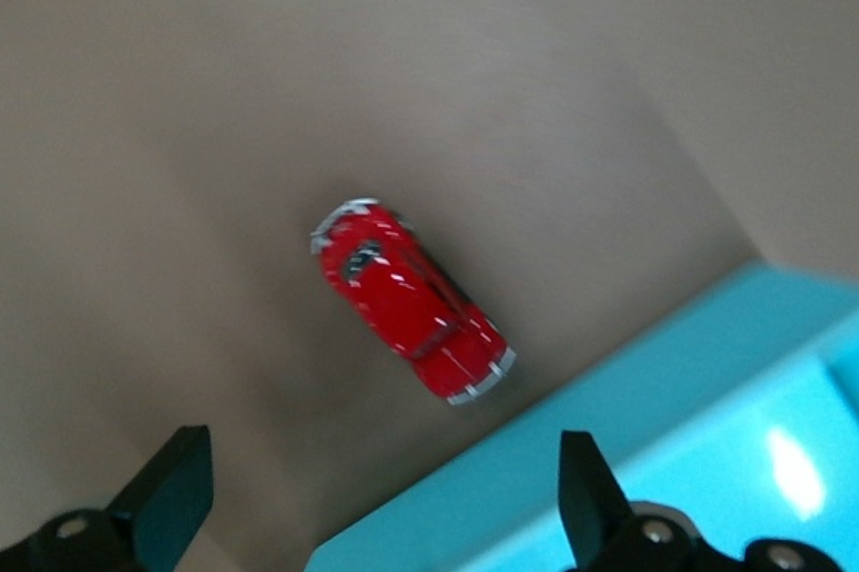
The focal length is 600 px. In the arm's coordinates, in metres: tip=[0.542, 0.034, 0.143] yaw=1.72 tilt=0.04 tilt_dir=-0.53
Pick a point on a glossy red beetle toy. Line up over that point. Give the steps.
Glossy red beetle toy: pixel (373, 261)
Where the gripper would land: (410, 323)
Gap right in the picture ≈ -0.017 m
Gap up in the picture ≈ 0.029 m
Picture right, in the arm's axes = (cos(yaw), sin(yaw)) = (cos(1.72), sin(1.72)) = (-0.149, 0.989)
Picture up, in the arm's axes = (-sin(yaw), cos(yaw)) = (-0.989, -0.149)
Move = gap right × picture right + gap up × picture up = -0.017 × (-0.149, 0.989) + 0.029 × (-0.989, -0.149) = (-0.026, -0.021) m
Goal = tip + move = (0.542, 0.034) + (-0.026, -0.021) = (0.516, 0.013) m
Length of the move = √((-0.026)² + (-0.021)²) = 0.033 m
Already lined up (within 0.02 m)? 0.033 ≥ 0.02, so no
